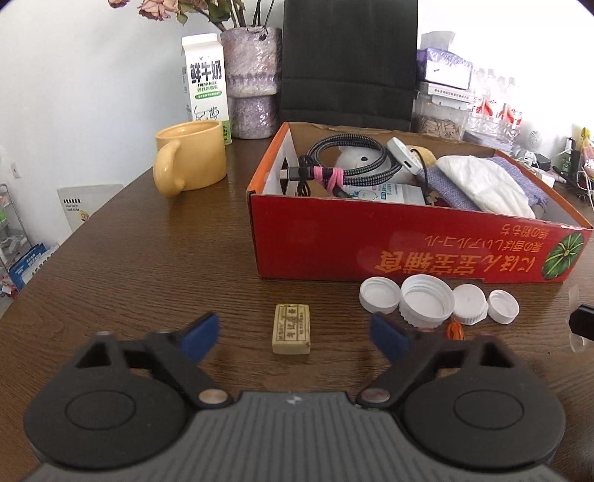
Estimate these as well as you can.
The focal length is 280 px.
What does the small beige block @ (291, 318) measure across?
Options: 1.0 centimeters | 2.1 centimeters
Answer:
2.1 centimeters
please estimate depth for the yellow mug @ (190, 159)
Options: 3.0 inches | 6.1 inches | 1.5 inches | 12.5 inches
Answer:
12.5 inches
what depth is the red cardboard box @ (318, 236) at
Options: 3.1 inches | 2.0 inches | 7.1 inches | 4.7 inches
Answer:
7.1 inches
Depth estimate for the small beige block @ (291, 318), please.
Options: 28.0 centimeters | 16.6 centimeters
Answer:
16.6 centimeters
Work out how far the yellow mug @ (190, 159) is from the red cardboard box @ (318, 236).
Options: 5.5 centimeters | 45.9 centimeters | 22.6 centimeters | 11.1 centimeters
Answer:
22.6 centimeters
